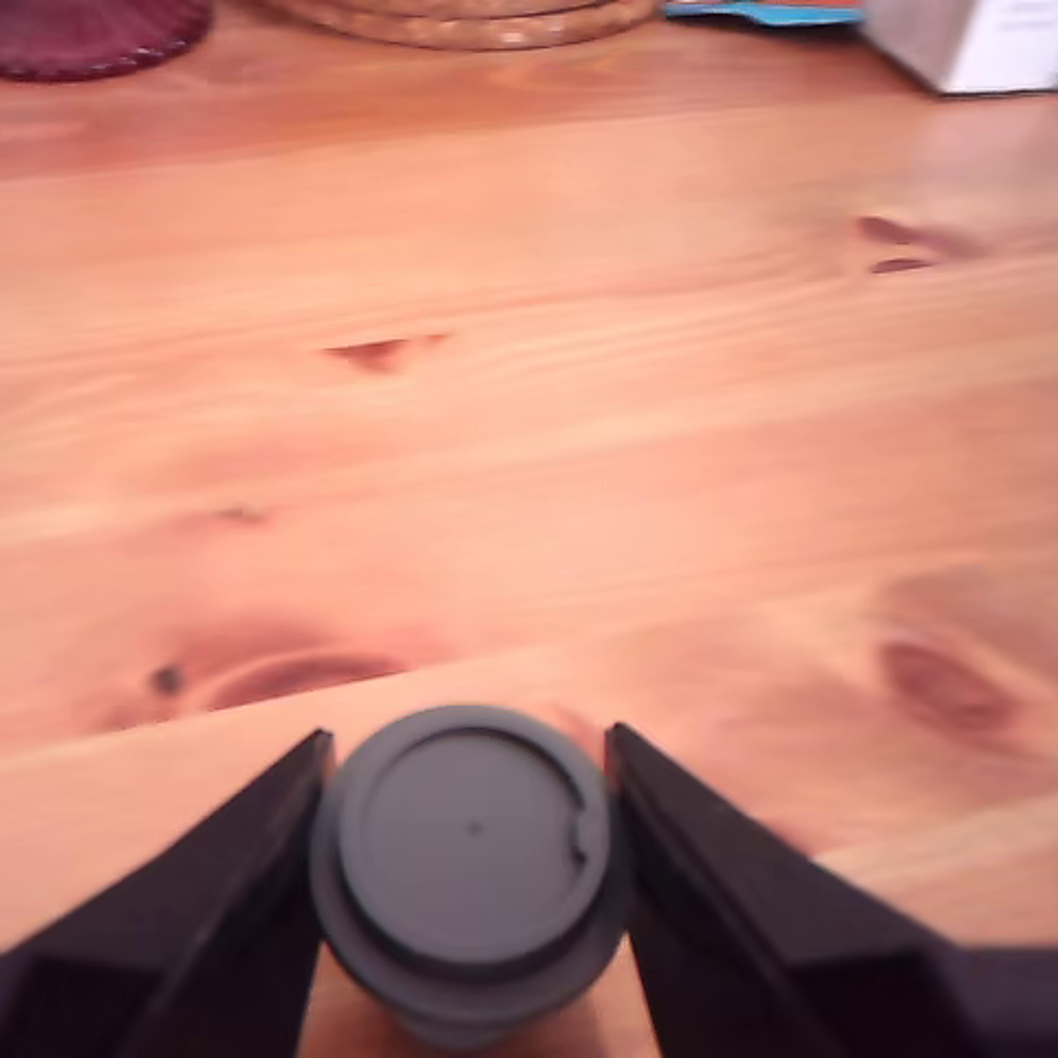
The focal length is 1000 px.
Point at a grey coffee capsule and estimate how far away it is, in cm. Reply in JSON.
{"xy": [472, 851], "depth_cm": 9.8}
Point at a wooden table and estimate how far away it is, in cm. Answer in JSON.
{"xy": [441, 375], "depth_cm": 25.0}
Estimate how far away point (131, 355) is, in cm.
24.9
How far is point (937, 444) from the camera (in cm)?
22.2
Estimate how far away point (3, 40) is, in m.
0.35
